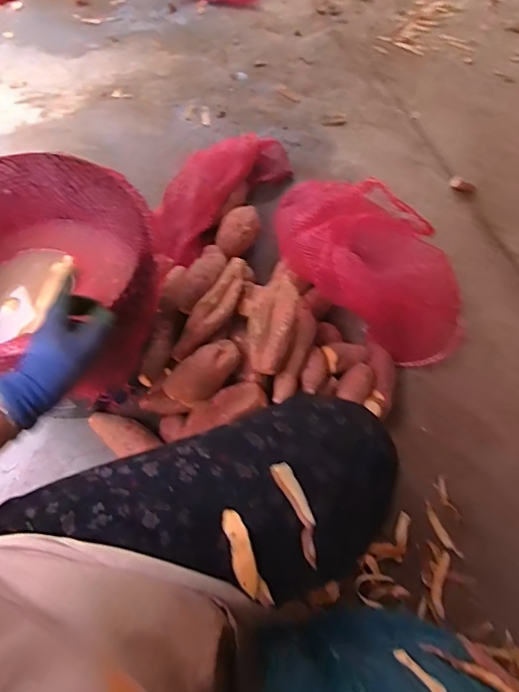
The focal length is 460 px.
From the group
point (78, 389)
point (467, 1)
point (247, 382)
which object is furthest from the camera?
point (467, 1)

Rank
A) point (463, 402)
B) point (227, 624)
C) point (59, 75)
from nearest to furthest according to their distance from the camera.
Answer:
point (227, 624) → point (463, 402) → point (59, 75)

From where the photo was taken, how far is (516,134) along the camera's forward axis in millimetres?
1214

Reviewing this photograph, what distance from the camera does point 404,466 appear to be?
859 mm

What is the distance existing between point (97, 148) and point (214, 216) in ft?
1.27

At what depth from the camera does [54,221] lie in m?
0.75

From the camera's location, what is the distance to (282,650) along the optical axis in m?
0.45

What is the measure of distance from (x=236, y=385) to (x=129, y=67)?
1036mm

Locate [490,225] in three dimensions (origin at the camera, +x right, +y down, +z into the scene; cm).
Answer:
(54.8, -29.4, 114.7)

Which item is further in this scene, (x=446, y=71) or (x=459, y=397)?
(x=446, y=71)

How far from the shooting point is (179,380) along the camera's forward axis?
2.479 ft

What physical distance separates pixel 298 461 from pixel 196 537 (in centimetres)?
11.2

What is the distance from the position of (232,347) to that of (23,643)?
22.06 inches

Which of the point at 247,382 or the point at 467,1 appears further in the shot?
the point at 467,1

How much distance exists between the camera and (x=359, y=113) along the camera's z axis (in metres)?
1.27

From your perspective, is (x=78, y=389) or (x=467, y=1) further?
(x=467, y=1)

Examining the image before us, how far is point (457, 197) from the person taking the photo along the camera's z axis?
1.13 metres

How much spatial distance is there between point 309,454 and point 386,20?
144.9 cm

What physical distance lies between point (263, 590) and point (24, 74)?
4.686 feet

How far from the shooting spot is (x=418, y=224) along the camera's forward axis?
0.91m

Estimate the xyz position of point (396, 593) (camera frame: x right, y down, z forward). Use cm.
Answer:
(21.2, 38.7, 79.5)

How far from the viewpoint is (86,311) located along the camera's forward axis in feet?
1.68

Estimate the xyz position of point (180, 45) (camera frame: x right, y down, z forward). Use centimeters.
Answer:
(-23.3, -88.6, 127.9)
